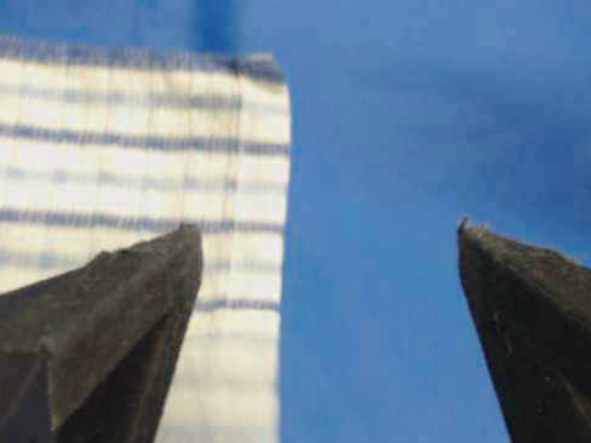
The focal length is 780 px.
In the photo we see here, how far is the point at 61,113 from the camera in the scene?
0.860 ft

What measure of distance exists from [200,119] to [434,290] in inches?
4.06

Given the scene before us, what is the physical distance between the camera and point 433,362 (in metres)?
0.271

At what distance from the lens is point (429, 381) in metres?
0.268

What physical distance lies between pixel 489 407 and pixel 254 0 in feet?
0.562

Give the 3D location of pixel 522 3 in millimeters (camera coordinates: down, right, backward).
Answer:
(-91, 94, -320)

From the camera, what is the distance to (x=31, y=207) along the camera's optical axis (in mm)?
252

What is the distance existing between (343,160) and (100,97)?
0.088m

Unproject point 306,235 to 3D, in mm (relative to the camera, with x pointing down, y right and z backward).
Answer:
(5, 4, -272)

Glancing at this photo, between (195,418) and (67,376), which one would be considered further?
(195,418)

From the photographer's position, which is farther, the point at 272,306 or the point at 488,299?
the point at 272,306

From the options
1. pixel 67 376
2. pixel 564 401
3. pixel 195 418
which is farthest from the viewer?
pixel 195 418

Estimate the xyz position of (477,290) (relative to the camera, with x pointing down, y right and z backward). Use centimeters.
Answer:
(1.3, 3.5, -14.7)

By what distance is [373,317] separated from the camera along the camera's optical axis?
27.0 cm

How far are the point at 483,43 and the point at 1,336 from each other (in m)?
0.262

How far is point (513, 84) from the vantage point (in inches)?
12.18

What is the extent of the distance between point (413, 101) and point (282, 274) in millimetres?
87

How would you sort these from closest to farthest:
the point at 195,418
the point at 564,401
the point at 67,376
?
the point at 67,376 → the point at 564,401 → the point at 195,418

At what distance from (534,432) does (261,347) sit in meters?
0.141

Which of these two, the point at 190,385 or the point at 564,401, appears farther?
the point at 190,385

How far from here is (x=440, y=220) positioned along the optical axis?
0.286 m

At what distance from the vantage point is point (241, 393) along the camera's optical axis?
0.828ft

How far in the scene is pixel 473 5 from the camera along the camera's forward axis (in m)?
0.314
